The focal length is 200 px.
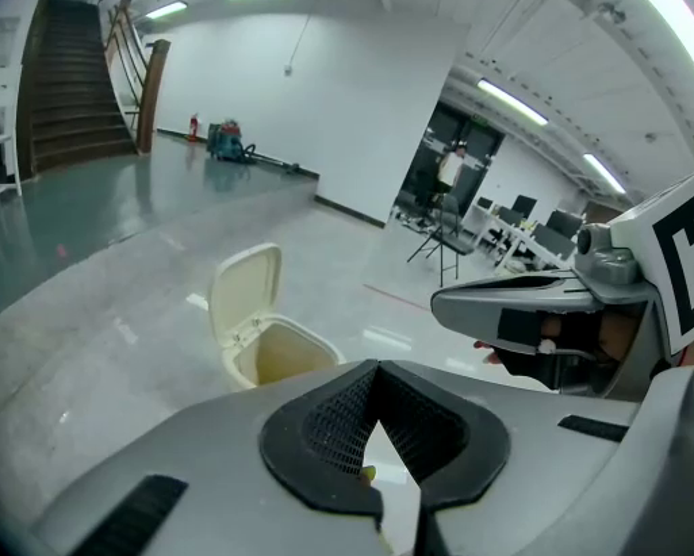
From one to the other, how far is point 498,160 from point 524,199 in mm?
1436

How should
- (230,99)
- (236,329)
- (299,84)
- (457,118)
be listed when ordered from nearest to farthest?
(236,329) → (299,84) → (230,99) → (457,118)

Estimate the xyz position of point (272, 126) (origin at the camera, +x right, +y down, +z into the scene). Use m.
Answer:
(-1.024, -1.948, 2.237)

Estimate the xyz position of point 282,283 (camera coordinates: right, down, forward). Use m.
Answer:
(-0.382, 0.034, 1.197)

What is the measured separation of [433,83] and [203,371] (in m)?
3.05

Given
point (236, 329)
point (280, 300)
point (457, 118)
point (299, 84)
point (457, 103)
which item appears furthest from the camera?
point (457, 118)

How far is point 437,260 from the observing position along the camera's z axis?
2254 millimetres

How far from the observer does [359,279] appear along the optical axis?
1.47 metres

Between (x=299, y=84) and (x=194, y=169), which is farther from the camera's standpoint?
(x=299, y=84)

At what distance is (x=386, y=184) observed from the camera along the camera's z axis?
2.31m

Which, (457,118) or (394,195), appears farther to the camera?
(457,118)

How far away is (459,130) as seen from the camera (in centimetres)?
318.1

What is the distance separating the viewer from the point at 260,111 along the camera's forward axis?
2.16 metres

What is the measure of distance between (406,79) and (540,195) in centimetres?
401.3

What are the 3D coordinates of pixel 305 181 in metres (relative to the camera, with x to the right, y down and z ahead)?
(-0.503, -1.102, 2.222)

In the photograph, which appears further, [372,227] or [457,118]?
[457,118]

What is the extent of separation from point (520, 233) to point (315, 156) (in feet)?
9.50

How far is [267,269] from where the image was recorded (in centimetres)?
43.4

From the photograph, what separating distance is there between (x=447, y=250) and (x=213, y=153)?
10.714ft

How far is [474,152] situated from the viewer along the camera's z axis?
3273 mm

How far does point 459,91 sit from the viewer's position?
96.68 inches

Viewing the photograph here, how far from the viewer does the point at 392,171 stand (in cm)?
220.7

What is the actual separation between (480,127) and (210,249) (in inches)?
192.67
